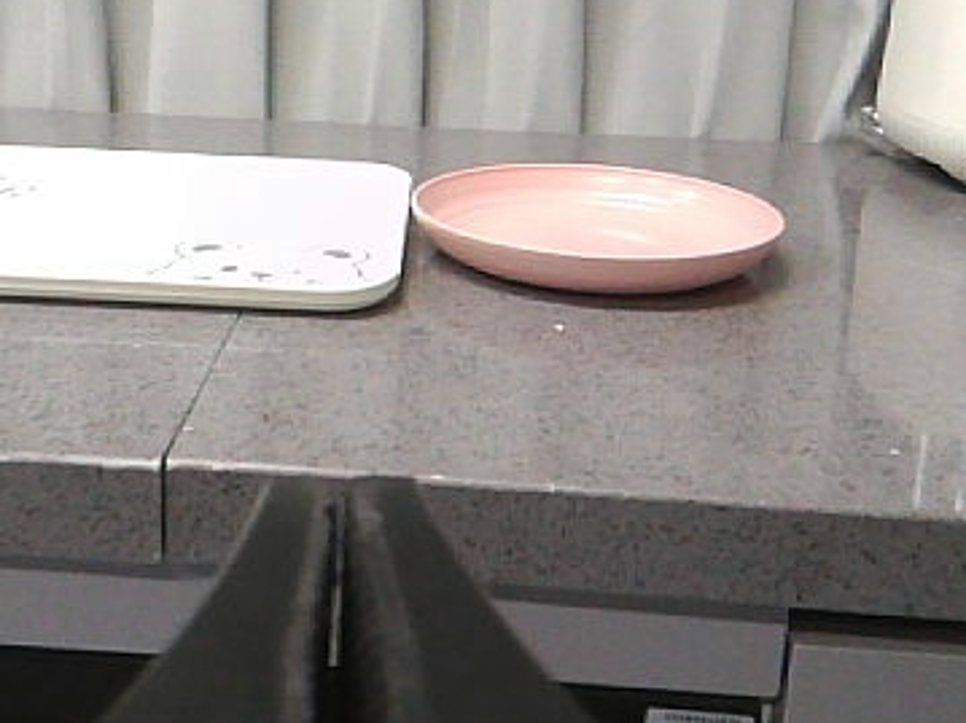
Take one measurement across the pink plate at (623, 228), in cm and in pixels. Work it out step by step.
Actual size ≈ 18.7 cm
Edges: (423, 228), (781, 228)
Size in the image = 781 − 423 = 358 px
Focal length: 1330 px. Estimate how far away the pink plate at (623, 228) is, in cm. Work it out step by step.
Distance from the camera = focal length × actual size / size in the image = 1330 × 18.7 / 358 = 69.5 cm
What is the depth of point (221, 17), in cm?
107.7
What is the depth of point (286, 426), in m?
0.51
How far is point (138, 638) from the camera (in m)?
0.51
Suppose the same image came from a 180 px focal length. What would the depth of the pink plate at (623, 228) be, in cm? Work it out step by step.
Distance from the camera = focal length × actual size / size in the image = 180 × 18.7 / 358 = 9.4 cm
